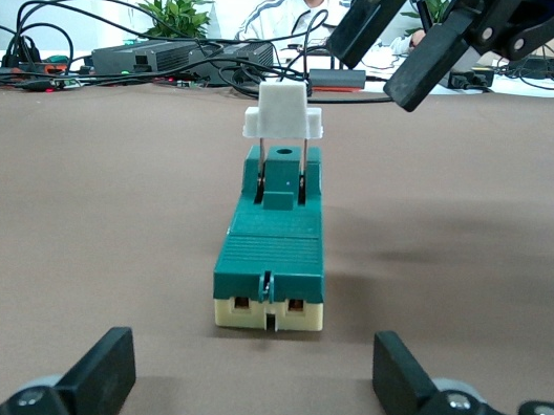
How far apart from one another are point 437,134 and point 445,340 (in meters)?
0.308

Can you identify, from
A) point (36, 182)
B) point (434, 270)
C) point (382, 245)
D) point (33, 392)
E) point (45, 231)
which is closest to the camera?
point (33, 392)

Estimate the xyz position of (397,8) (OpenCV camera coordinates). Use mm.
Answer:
(61, -100, 201)

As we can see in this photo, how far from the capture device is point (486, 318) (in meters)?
0.172

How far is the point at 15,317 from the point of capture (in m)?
0.178

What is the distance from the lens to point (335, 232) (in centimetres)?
24.1

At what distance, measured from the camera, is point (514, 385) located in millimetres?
141

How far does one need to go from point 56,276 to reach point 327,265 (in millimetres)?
136

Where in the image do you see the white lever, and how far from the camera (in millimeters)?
(284, 121), 198 millimeters

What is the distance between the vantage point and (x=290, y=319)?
0.164m

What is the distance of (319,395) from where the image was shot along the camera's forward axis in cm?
14.0

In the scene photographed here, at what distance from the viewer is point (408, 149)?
0.379 m

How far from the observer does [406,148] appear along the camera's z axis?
38.2 centimetres

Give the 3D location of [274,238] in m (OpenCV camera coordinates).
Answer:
(-0.001, 0.013, 0.178)

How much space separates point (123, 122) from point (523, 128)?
1.487ft

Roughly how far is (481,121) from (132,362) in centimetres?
46.3

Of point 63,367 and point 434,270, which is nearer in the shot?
point 63,367

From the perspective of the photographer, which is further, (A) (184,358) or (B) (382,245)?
(B) (382,245)
